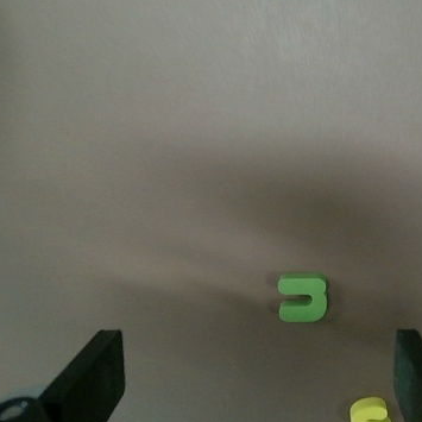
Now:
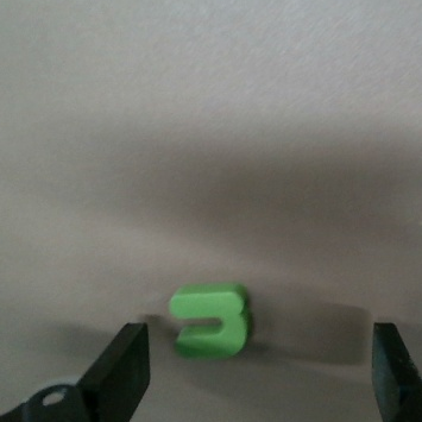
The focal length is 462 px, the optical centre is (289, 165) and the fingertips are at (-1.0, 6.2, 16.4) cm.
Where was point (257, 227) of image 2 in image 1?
[336, 237]
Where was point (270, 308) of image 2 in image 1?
[342, 290]
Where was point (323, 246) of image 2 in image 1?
[379, 251]
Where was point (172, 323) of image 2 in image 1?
[275, 298]
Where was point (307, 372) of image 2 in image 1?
[364, 335]
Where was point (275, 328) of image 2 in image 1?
[345, 303]
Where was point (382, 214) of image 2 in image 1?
[418, 232]
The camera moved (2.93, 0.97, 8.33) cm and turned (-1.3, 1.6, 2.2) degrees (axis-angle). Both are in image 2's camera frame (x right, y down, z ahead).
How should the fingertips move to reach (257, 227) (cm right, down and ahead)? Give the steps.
Same point in image 1: (336, 237)
Lens distortion: small
With the camera's turn undone = (336, 237) rotated by (1.3, -1.6, -2.2) degrees = (325, 225)
Disparity in x = 325 - 257 = 68 px
Pixels from centre = 325 - 289 = 36 px
Depth = (focal length × move right - pixels from centre × move ahead) / disparity = (462 × 2.93 - 36 × 8.33) / 68 = (1353.66 - 299.88) / 68 = 1053.78 / 68 = 15.5 cm
Right of the camera = (x - centre x) × depth / focal length = (257 - 289) × 15.5 / 462 = -1.1 cm
Down from the camera = (y - centre y) × depth / focal length = (227 - 165) × 15.5 / 462 = 2.1 cm
Offset = (right, down, depth) - fingertips = (-1.1, 2.1, 15.5) - (-1.0, 6.2, 16.4) = (-0.1, -4.1, -0.9) cm
If I closed now, would that point be between the fingertips? no
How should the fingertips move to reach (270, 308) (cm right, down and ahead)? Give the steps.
Same point in image 1: (342, 290)
Lens distortion: small
With the camera's turn undone = (342, 290) rotated by (1.3, -1.6, -2.2) degrees = (333, 277)
Disparity in x = 333 - 270 = 63 px
Pixels from centre = 333 - 289 = 44 px
Depth = (focal length × move right - pixels from centre × move ahead) / disparity = (462 × 2.93 - 44 × 8.33) / 63 = (1353.66 - 366.52) / 63 = 987.14 / 63 = 15.7 cm
Right of the camera = (x - centre x) × depth / focal length = (270 - 289) × 15.7 / 462 = -0.6 cm
Down from the camera = (y - centre y) × depth / focal length = (308 - 165) × 15.7 / 462 = 4.9 cm
Offset = (right, down, depth) - fingertips = (-0.6, 4.9, 15.7) - (-1.0, 6.2, 16.4) = (0.4, -1.3, -0.7) cm
If I closed now, would that point be between the fingertips? maybe
